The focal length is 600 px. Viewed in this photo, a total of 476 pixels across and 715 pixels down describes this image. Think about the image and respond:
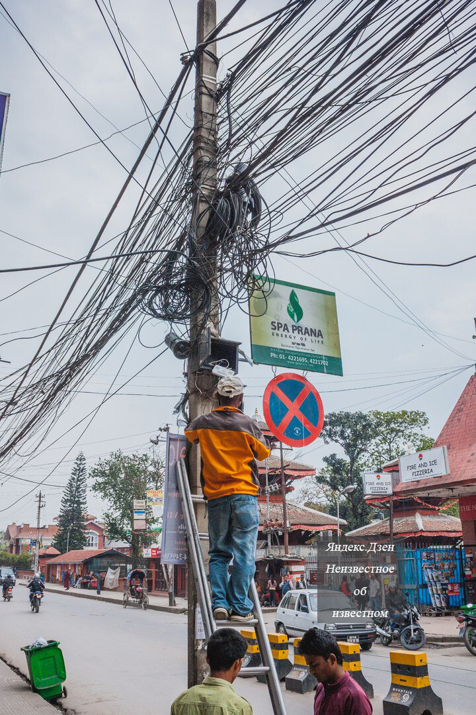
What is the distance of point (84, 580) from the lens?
4691cm

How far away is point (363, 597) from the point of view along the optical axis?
18.3 meters

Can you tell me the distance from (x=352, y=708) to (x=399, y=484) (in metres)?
17.6

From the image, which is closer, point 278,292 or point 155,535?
point 278,292

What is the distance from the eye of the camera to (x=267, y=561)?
27344 mm

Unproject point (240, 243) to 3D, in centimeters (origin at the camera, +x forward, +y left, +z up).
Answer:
(614, -3, 117)

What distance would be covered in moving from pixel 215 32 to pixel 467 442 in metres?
15.2

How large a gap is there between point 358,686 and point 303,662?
22.5 ft

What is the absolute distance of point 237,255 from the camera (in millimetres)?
6215

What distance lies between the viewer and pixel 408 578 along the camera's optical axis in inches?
768

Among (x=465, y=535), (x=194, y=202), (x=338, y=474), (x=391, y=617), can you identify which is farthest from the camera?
(x=338, y=474)

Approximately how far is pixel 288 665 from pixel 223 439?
735cm

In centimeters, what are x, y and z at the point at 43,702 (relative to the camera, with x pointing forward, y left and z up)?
(775, 253, -449)

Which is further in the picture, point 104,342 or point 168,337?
point 104,342

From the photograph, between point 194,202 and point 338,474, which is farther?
point 338,474

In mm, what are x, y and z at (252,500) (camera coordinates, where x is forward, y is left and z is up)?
(4164, -104, -1001)

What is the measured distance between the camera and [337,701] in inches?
126

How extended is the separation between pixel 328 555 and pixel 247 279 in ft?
72.6

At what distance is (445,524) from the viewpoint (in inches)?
1040

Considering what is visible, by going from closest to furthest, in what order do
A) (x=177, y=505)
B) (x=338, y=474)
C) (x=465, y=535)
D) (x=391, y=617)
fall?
(x=177, y=505), (x=391, y=617), (x=465, y=535), (x=338, y=474)

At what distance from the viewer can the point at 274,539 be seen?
1203 inches

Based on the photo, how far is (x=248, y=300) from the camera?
21.2ft

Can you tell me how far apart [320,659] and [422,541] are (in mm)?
25603
